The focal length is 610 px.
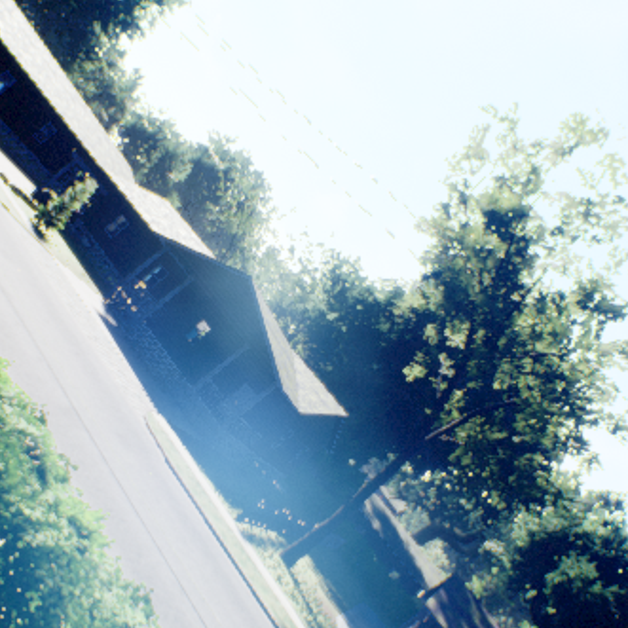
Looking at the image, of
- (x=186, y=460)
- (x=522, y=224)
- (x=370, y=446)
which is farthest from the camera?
(x=370, y=446)

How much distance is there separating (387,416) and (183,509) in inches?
1522

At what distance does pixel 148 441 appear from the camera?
60.7 ft

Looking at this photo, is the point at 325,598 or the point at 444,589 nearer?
the point at 325,598

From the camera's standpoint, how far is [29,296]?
18.0m

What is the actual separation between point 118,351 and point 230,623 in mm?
14384

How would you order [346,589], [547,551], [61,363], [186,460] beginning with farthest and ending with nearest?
[547,551] > [346,589] > [186,460] > [61,363]

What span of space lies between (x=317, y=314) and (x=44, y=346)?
47856 millimetres

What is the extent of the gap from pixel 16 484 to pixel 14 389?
5.76ft

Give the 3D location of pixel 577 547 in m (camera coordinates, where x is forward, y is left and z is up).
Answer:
(60.88, -25.63, -23.24)

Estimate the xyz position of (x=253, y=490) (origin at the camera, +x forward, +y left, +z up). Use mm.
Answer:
(31214, 3282, -9428)

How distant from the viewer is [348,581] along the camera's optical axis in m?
40.5

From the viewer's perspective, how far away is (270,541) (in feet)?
82.3

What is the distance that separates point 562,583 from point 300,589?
144 feet

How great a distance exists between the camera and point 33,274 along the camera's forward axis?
20.7 m

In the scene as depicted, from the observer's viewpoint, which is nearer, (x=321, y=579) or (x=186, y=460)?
(x=186, y=460)

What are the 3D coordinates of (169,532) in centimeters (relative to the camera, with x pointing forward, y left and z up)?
(1399, 351, -532)

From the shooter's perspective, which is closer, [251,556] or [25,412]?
[25,412]

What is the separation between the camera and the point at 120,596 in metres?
5.42

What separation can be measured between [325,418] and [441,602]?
496 inches

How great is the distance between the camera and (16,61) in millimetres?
39304

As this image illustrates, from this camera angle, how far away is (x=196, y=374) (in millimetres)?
34487

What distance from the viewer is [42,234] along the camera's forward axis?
29186 millimetres
